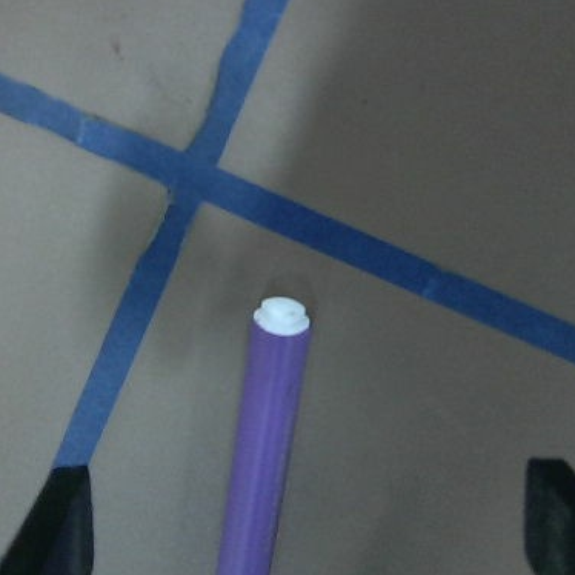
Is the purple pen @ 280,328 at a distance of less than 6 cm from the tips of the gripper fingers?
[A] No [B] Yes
[B] Yes
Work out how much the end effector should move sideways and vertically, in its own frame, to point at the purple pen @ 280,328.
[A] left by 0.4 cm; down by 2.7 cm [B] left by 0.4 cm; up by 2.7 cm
[B] left by 0.4 cm; up by 2.7 cm
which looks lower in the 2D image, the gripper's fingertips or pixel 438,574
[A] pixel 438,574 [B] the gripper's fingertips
[A] pixel 438,574
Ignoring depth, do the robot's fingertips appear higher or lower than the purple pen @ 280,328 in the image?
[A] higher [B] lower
[B] lower
